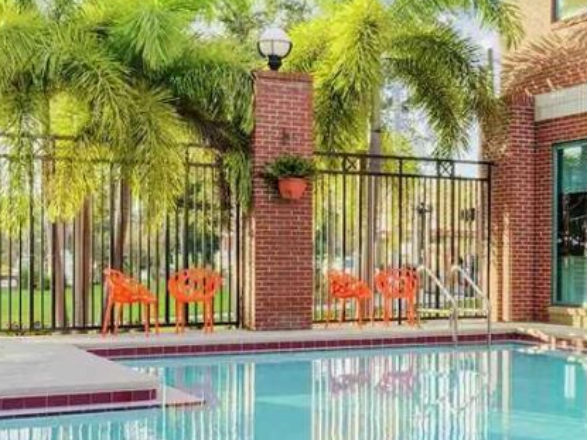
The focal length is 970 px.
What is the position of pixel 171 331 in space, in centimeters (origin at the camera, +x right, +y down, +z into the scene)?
(-130, 120, 1069)

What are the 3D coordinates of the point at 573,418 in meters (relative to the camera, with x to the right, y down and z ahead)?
(1.80, 1.28, 6.15)

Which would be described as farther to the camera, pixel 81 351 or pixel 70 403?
pixel 81 351

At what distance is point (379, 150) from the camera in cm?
1233

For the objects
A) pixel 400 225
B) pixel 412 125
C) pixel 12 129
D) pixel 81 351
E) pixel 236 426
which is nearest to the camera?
pixel 236 426

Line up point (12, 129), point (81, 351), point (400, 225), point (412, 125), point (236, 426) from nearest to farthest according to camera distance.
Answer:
point (236, 426) → point (81, 351) → point (12, 129) → point (400, 225) → point (412, 125)

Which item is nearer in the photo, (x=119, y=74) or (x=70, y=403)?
(x=70, y=403)

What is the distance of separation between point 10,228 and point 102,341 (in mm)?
1979

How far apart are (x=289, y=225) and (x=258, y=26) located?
1001 cm

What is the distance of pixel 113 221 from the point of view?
36.4 feet

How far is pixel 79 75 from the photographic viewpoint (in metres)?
9.95

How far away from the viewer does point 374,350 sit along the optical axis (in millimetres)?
10079

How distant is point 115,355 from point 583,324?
552cm

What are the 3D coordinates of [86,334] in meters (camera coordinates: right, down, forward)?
(-2.14, 1.20, 10.46)

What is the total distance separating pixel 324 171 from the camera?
1126 centimetres

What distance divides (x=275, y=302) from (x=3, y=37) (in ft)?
12.5

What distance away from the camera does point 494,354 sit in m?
9.78

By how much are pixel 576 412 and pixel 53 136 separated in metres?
6.17

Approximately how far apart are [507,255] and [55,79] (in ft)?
19.0

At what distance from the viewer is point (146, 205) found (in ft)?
33.4

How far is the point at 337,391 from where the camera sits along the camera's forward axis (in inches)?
290

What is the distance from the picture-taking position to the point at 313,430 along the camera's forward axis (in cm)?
582

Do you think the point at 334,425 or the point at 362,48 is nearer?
the point at 334,425
